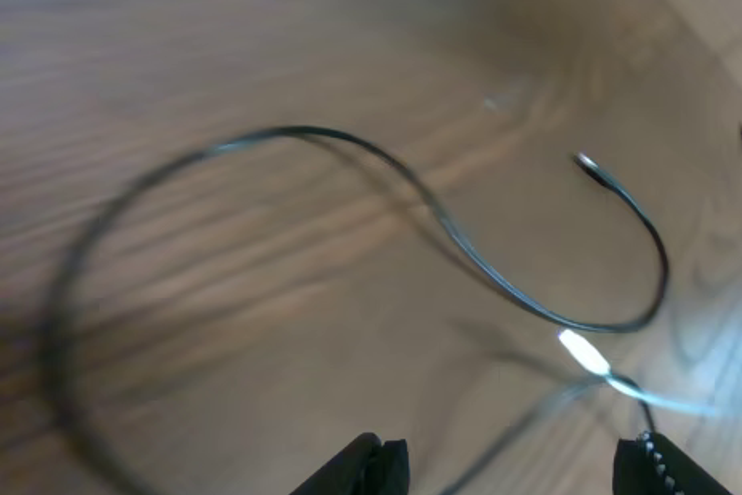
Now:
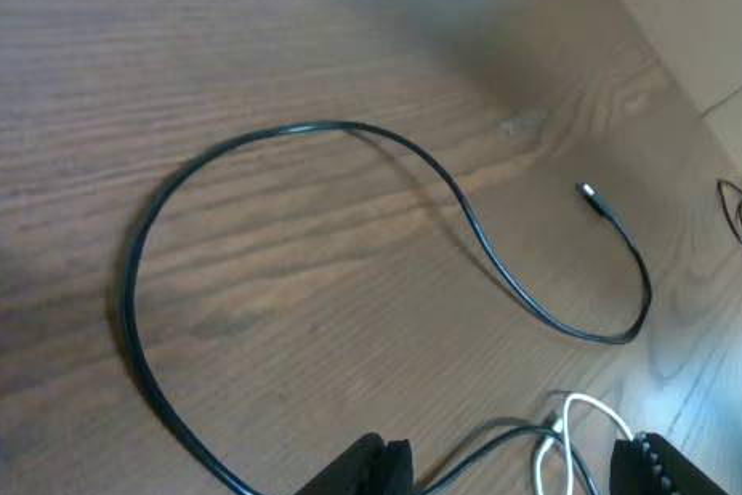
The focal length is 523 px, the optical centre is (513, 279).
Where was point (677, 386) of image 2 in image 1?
[706, 368]
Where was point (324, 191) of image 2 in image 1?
[273, 211]
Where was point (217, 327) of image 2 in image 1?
[152, 386]
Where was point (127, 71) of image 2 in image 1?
[26, 109]
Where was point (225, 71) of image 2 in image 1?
[147, 92]
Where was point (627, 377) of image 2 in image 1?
[647, 365]
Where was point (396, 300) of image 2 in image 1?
[366, 322]
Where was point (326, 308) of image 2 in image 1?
[283, 344]
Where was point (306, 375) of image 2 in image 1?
[263, 424]
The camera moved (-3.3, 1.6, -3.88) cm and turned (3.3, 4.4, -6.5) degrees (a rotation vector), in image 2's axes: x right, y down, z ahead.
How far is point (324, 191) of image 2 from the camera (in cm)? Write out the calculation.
Match in image 1: (273, 211)
Lens distortion: small
With the camera's turn undone = (273, 211) rotated by (-3.3, -4.4, 6.5) degrees = (233, 210)
Parallax in x = 233 − 324 = -91 px
Pixels from centre = 233 − 513 = -280 px
Depth = (focal length × move right − pixels from centre × move ahead) ÷ parallax = (523 × (-3.3) − (-280) × (-3.88)) ÷ (-91) = (-1725.9 − 1086.4) ÷ (-91) = -2812.3 ÷ (-91) = 30.9 cm
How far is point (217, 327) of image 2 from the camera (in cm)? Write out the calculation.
Match in image 1: (152, 386)
Lens distortion: small
With the camera's turn undone = (152, 386) rotated by (-3.3, -4.4, 6.5) degrees = (72, 378)
Parallax in x = 72 − 217 = -145 px
Pixels from centre = 72 − 513 = -441 px
Depth = (focal length × move right − pixels from centre × move ahead) ÷ parallax = (523 × (-3.3) − (-441) × (-3.88)) ÷ (-145) = (-1725.9 − 1711.08) ÷ (-145) = -3436.98 ÷ (-145) = 23.7 cm
